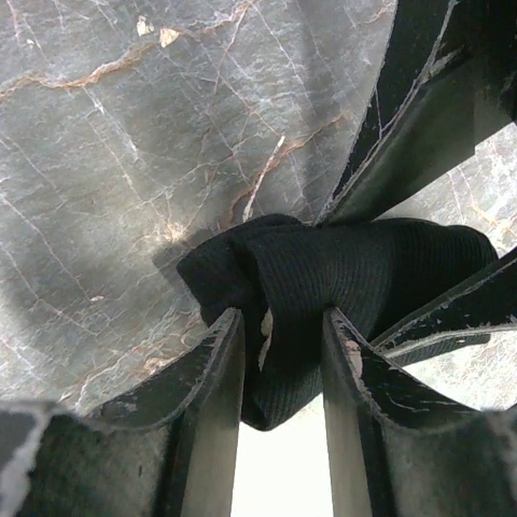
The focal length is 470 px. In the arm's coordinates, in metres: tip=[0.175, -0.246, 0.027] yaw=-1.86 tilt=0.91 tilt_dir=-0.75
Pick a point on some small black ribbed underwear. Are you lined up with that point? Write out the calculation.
Small black ribbed underwear: pixel (329, 276)
Where the gripper would land if lowered straight down: (281, 317)
Gap right in the picture ≈ 0.007 m
Gap up in the picture ≈ 0.015 m
Picture right, in the arm's axes = (cos(yaw), sin(yaw)) = (cos(-1.86), sin(-1.86)) = (-0.285, -0.958)
Picture up, in the arm's axes = (-sin(yaw), cos(yaw)) = (0.958, -0.285)
Move = gap right × picture right + gap up × picture up = 0.007 × (-0.285, -0.958) + 0.015 × (0.958, -0.285) = (0.012, -0.011) m
Goal = tip + move = (0.175, -0.246) + (0.012, -0.011) = (0.187, -0.257) m
Distance to move = √(0.012² + (-0.011)²) = 0.016 m
Lined up (within 0.02 m)? 0.016 < 0.02, so yes
